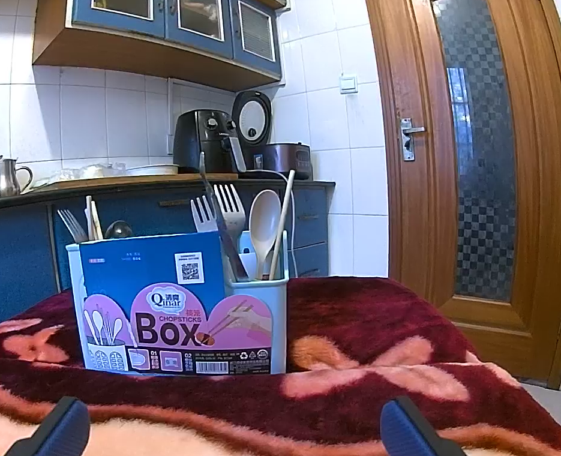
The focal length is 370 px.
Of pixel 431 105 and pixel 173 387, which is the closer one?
pixel 173 387

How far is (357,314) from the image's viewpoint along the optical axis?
0.411 meters

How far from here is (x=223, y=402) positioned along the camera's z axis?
0.230 meters

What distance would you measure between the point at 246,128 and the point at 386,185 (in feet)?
2.217

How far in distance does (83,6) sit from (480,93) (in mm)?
1434

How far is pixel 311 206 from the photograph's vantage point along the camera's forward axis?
61.52 inches

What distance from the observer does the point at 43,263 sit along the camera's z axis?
644 mm

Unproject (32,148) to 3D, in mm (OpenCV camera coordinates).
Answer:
(-827, -314, 1039)

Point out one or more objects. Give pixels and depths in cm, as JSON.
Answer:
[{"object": "spoon", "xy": [266, 230], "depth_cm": 33.1}]

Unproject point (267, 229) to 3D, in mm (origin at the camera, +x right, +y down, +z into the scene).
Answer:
(-12, 1, 331)

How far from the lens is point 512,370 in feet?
4.107

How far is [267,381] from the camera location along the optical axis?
0.853 ft

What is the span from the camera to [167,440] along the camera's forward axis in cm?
18.3

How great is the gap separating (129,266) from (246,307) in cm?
9.7

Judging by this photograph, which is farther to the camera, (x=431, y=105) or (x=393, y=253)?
(x=393, y=253)

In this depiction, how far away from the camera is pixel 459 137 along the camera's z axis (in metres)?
1.334

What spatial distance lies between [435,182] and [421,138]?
0.601 feet

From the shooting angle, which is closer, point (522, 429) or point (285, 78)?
point (522, 429)
